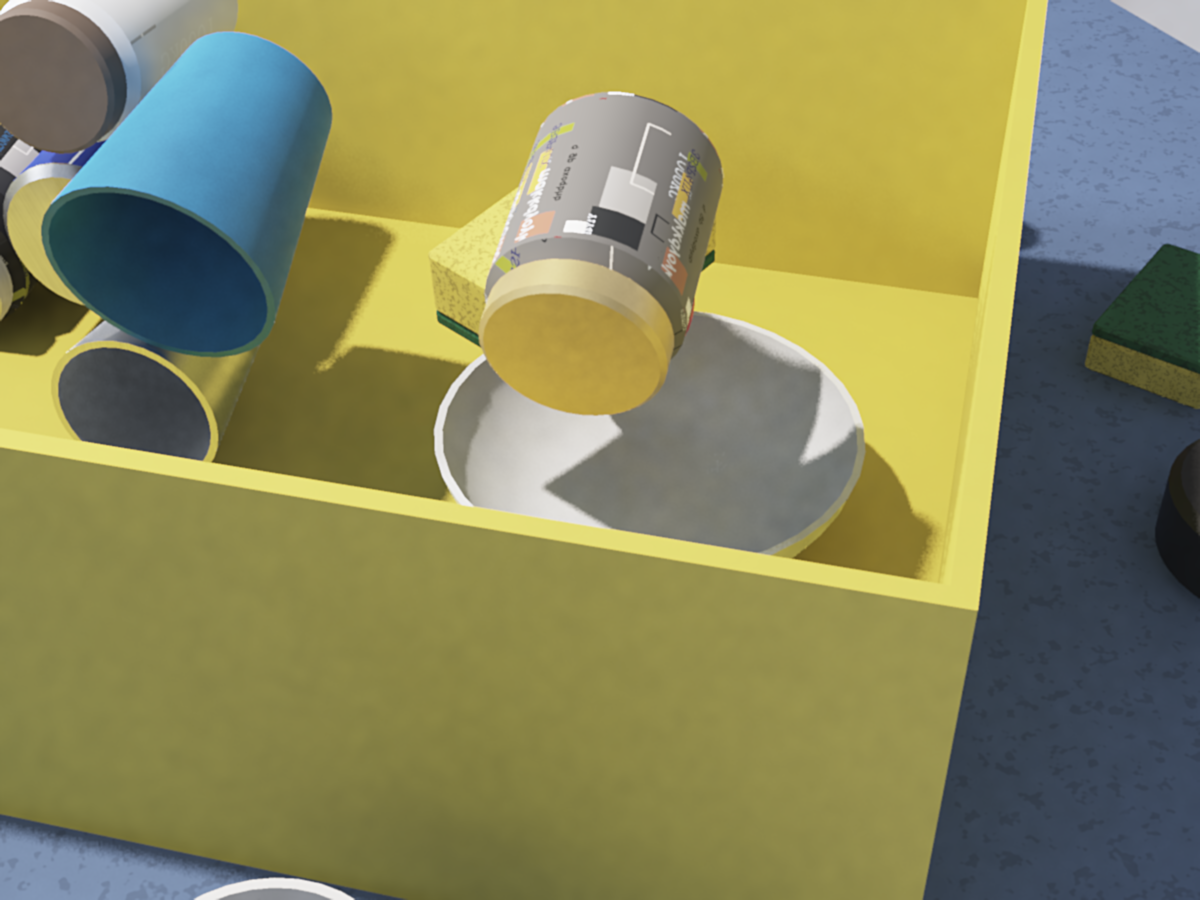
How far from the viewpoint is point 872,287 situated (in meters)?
0.85

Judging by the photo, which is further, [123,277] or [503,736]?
[123,277]

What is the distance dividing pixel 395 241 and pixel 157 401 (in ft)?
0.56

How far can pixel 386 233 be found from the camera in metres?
0.88

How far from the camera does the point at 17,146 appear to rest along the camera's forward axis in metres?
0.81

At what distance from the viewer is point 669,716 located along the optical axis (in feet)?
1.60

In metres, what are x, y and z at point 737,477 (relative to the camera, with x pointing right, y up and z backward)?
(0.057, -0.011, -0.728)

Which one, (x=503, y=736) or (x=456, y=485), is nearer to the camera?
(x=503, y=736)

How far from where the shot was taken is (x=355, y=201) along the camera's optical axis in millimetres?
892

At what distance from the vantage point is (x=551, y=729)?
50.3cm

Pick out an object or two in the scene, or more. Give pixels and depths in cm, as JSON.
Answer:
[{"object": "cup", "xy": [208, 165], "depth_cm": 63.2}]

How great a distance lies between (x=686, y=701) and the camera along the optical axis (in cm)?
48.2

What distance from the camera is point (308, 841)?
567 mm

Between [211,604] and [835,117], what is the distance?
41.4cm

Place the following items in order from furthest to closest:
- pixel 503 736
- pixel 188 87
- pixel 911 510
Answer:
pixel 911 510, pixel 188 87, pixel 503 736

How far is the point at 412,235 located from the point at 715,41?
189 mm

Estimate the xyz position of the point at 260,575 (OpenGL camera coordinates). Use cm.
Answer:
(-9.5, -3.5, -49.3)

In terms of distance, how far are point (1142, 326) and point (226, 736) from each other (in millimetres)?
454
